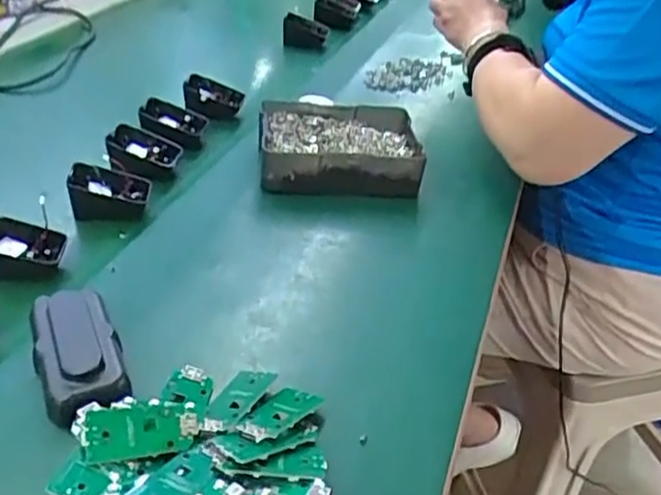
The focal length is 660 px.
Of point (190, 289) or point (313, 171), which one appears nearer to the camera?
point (190, 289)

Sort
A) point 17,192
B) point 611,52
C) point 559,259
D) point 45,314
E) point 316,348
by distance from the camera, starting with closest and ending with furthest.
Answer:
1. point 45,314
2. point 316,348
3. point 611,52
4. point 559,259
5. point 17,192

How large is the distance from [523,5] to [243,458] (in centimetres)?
107.8

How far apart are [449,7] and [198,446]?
63.5cm

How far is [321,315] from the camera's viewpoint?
0.512 m

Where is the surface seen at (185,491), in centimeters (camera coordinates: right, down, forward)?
(-7.9, 13.3, 36.1)

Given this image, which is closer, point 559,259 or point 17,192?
point 559,259

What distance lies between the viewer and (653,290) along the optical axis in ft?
2.402

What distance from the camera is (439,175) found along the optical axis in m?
0.724

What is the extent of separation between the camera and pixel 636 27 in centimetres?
56.8

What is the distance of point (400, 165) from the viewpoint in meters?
0.639

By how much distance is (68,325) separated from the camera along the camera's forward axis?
438mm

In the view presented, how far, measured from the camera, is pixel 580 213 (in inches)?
29.41

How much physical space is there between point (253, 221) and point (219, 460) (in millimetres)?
269

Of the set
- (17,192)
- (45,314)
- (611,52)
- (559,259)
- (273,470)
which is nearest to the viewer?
(273,470)

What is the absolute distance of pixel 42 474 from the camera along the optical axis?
368mm

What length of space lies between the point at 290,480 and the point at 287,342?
13.2cm

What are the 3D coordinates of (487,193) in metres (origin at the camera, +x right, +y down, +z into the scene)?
(0.176, -0.061, 0.742)

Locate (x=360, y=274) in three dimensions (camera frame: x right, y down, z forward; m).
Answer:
(0.025, 0.023, 0.559)

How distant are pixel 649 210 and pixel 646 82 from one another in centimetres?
16.4

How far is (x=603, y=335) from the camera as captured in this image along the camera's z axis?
2.488 feet

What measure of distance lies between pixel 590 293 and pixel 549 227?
89 mm
